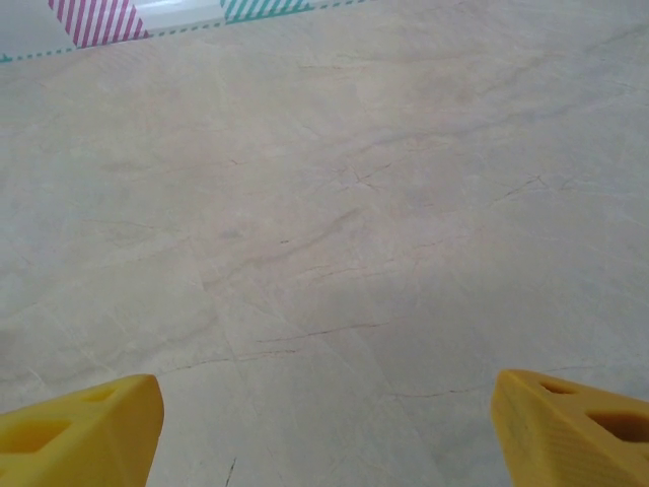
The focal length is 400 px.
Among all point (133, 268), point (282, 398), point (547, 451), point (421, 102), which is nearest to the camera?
point (547, 451)

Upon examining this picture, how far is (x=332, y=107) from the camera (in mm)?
284

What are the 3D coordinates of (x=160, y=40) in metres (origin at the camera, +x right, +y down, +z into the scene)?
(-0.156, -0.201, 0.387)

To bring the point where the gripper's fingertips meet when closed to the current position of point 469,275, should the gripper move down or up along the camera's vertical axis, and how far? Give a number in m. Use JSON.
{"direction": "up", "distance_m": 0.020}

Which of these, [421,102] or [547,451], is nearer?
[547,451]

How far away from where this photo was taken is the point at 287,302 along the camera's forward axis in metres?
0.20

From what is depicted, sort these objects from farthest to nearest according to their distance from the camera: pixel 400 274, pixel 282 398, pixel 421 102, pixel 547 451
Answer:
pixel 421 102 → pixel 400 274 → pixel 282 398 → pixel 547 451

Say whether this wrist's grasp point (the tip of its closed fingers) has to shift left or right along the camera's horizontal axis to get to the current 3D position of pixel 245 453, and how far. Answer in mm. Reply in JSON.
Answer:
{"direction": "left", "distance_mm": 32}

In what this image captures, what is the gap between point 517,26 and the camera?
30.1 cm

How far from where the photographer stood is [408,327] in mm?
183

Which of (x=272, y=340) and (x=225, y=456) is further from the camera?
(x=272, y=340)

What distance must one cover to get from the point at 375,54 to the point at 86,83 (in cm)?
26.5

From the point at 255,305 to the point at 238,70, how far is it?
22.1 centimetres

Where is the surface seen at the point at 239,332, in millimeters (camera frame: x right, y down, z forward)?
(-39, 43, 196)

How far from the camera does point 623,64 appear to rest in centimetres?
25.9

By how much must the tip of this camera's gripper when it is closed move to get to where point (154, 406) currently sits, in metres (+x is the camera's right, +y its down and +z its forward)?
(-0.039, 0.002, -0.002)

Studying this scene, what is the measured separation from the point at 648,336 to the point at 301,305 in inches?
5.90

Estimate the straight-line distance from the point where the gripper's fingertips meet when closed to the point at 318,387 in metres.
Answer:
0.09

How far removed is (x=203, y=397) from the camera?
181mm

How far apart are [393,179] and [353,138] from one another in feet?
0.15

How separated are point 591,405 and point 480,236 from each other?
141mm

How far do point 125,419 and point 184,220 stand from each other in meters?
0.18

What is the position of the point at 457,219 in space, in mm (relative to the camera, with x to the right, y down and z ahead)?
(74, -13, 212)

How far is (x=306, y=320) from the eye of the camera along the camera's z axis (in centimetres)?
19.4

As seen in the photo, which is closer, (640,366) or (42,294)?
(640,366)

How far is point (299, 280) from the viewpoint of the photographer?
207mm

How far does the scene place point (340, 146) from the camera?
0.26 m
